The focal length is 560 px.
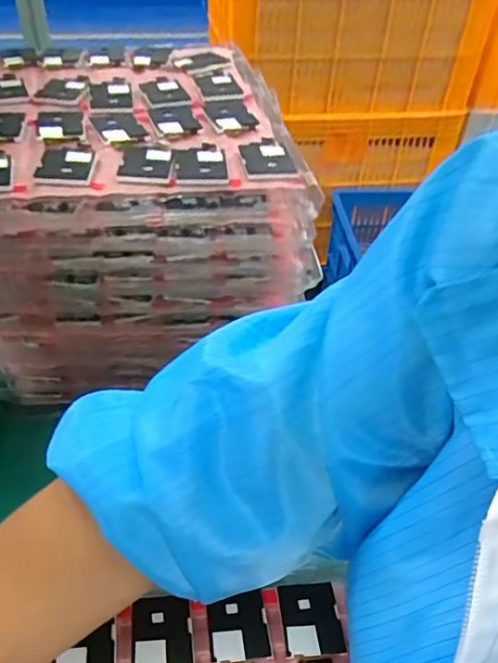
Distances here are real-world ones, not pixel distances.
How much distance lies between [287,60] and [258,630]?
137.6 cm

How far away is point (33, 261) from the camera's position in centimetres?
41.2

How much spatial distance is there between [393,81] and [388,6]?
0.14 meters

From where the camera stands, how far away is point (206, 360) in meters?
0.24

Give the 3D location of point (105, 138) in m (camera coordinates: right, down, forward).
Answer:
(-0.104, -0.123, 0.464)

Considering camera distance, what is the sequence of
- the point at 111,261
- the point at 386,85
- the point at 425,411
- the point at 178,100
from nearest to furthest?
the point at 425,411 → the point at 111,261 → the point at 178,100 → the point at 386,85

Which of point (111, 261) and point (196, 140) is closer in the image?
point (111, 261)

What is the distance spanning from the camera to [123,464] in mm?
233

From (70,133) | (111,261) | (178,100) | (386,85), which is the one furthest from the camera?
(386,85)

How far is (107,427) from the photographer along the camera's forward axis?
24.8 centimetres

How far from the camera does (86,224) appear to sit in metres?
0.40

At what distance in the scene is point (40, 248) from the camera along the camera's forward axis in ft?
1.34

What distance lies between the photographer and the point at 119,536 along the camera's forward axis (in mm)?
224

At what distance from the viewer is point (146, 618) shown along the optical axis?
289 mm

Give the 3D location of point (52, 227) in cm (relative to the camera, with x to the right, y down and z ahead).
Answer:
(-12.9, -5.8, 40.3)

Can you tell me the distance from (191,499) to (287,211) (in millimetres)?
244

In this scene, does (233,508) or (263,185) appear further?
(263,185)

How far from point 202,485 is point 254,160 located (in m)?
0.28

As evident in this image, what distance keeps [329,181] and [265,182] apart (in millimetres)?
1236

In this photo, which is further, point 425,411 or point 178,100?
point 178,100

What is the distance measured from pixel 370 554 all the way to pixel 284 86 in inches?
55.08

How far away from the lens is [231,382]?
22.9 cm

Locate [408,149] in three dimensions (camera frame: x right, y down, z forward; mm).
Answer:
(389, -394, 1600)
